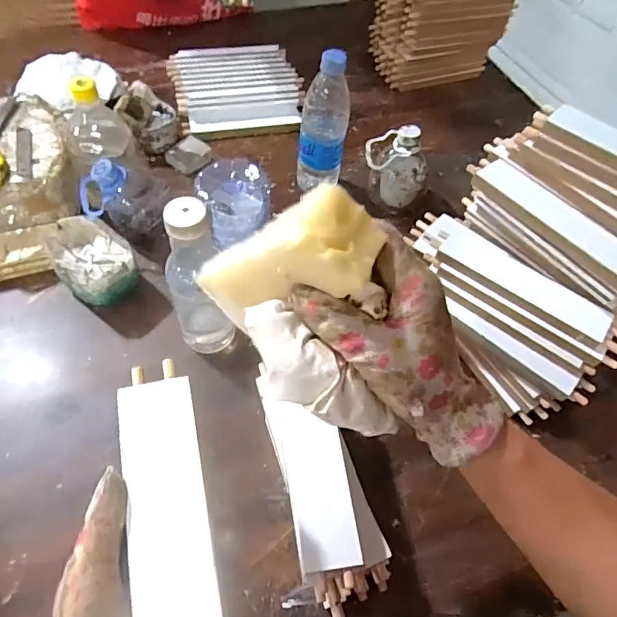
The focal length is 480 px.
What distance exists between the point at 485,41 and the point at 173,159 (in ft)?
2.102

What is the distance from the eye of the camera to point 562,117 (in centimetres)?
51.3

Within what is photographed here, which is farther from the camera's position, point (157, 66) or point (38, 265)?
point (157, 66)

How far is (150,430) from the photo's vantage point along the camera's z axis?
296 millimetres

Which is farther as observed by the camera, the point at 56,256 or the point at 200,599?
the point at 56,256

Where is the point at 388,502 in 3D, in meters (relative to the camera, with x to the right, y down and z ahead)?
(0.083, 0.202, 0.499)

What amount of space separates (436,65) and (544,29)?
919mm

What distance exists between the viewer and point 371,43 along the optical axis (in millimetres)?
978

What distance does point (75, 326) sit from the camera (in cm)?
59.6

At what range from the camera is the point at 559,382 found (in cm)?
51.3

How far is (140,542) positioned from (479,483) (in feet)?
0.660

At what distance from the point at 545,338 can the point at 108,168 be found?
54.8 cm

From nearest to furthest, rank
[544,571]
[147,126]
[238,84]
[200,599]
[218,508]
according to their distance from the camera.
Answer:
[200,599]
[544,571]
[218,508]
[147,126]
[238,84]

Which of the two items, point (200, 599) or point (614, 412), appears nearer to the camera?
point (200, 599)

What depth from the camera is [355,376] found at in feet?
0.871

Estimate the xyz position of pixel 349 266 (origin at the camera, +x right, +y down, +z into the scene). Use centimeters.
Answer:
(2.0, -2.1, 23.7)

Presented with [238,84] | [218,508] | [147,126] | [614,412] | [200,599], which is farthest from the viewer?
[238,84]

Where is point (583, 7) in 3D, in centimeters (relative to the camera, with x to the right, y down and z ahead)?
(81.7, -89.4, 141.9)

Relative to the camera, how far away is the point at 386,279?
26.4 cm

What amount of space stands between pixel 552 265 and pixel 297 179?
0.395 m

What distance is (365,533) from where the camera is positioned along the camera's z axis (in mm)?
429

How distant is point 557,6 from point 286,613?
179.7 cm

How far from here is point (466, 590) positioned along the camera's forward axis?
0.452m
